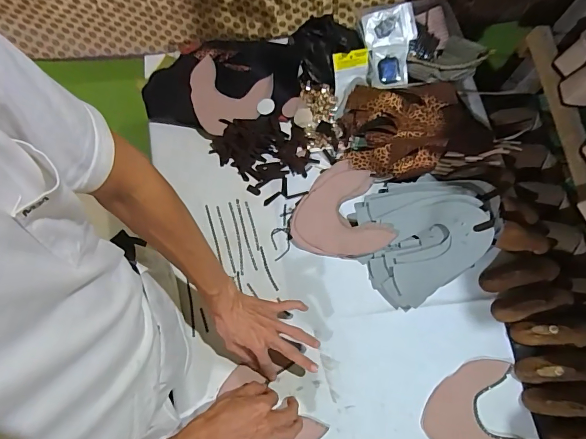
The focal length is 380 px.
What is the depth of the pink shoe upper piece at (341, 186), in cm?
70.3
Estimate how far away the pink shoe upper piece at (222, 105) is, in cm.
75.7
